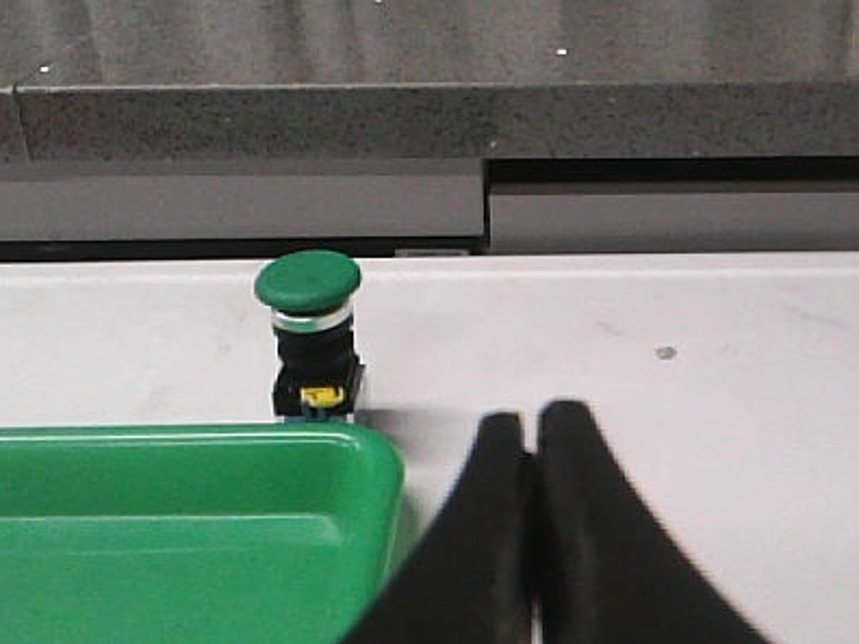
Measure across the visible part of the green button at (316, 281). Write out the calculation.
Actual span ≈ 3.8 cm
Endpoints: (254, 281), (359, 281)
Span in the image = 359 - 254 = 105 px
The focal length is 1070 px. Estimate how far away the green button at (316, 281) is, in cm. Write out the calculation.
Depth = focal length * actual span / span in the image = 1070 * 3.8 / 105 = 38.7 cm
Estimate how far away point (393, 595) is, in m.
0.078
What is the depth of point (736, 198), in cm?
55.5
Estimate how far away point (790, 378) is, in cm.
46.0
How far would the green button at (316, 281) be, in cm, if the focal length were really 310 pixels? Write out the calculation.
Depth = focal length * actual span / span in the image = 310 * 3.8 / 105 = 11.2 cm
